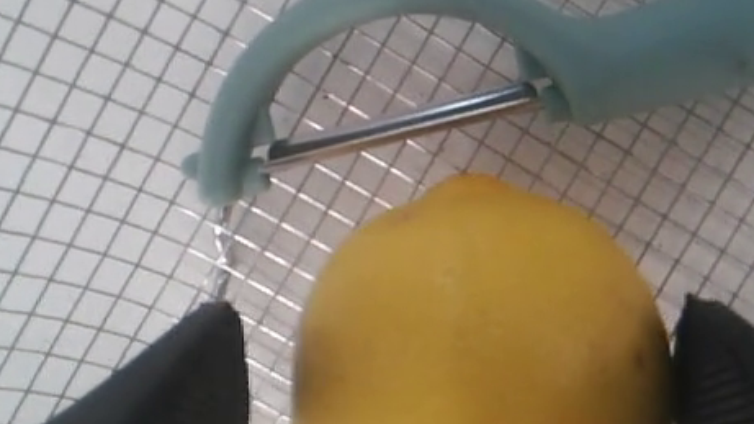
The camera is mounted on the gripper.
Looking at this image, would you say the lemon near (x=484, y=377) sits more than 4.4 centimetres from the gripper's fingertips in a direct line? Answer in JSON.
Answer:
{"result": false}
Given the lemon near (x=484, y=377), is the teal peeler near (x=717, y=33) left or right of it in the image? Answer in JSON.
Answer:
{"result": "right"}
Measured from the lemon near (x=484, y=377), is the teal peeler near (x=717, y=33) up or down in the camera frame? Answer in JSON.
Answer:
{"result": "up"}
